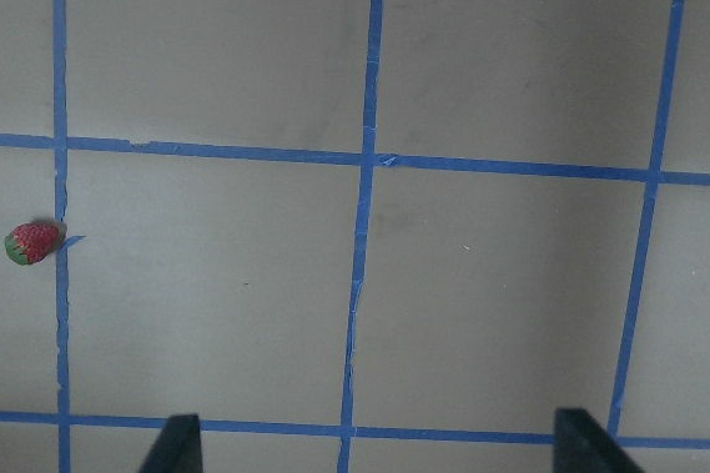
### Would you need to slide right to line up with the strawberry near (30, 242)? Write 1 for yes and 0 for no.
0

### In the wrist camera's image, what's the vertical gap between the strawberry near (30, 242) and the gripper's pointing direction?
0.8 cm up

